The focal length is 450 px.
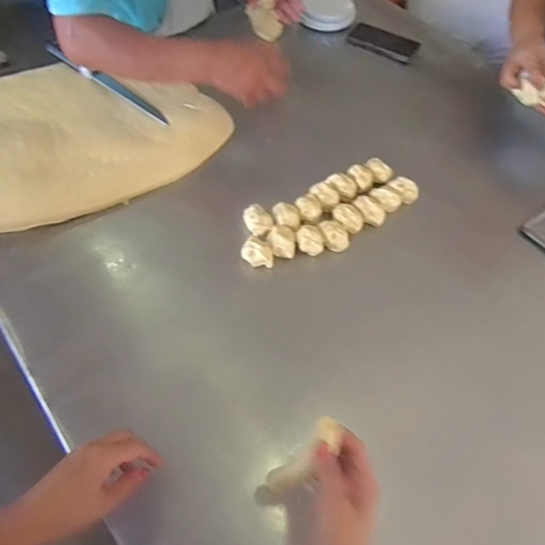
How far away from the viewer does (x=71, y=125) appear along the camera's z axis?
31.89 inches

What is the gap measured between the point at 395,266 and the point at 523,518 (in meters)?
0.387

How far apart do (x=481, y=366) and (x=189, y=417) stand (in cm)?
44.1

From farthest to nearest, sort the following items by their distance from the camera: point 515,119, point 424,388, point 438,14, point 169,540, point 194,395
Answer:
point 438,14, point 515,119, point 424,388, point 194,395, point 169,540

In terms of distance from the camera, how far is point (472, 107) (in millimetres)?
1014

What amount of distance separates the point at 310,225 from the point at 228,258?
148 millimetres

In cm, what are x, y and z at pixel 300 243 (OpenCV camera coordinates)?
(4.6, -4.7, 73.1)

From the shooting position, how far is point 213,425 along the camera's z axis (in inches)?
23.72

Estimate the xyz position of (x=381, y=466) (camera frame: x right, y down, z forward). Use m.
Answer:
(0.158, 0.280, 0.647)

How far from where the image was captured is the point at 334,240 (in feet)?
2.441

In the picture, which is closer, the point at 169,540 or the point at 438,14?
the point at 169,540

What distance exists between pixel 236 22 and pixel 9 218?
77.9cm

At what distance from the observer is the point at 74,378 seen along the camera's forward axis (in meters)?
0.610

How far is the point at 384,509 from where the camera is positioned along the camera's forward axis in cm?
61.4

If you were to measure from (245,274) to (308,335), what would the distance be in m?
0.143

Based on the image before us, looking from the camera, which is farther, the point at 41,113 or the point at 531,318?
the point at 41,113

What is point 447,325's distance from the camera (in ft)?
2.369

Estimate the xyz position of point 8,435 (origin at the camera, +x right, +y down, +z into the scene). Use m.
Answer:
(-0.981, 0.606, 1.667)

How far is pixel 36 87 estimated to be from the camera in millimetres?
859

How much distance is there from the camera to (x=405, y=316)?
0.733m

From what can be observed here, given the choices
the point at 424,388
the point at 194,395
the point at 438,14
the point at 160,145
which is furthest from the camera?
the point at 438,14

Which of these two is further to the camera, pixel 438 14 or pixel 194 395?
pixel 438 14

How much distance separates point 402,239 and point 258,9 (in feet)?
1.983
